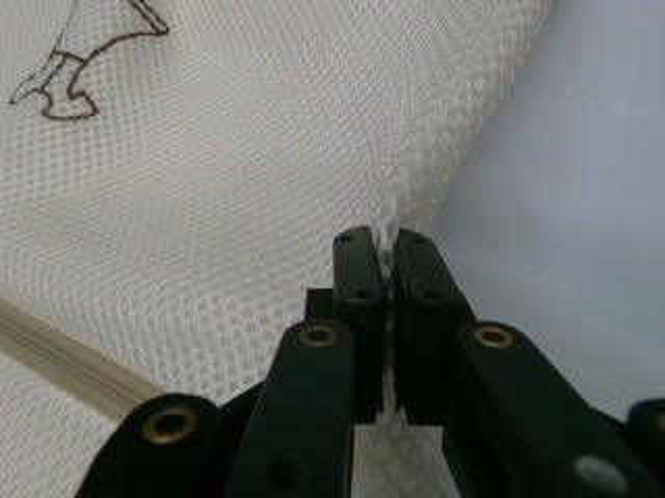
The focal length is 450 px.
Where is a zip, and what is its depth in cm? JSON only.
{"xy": [15, 333], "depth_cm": 16.3}
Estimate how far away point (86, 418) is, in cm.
14.2
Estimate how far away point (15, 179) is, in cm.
19.0
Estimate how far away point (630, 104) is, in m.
0.16
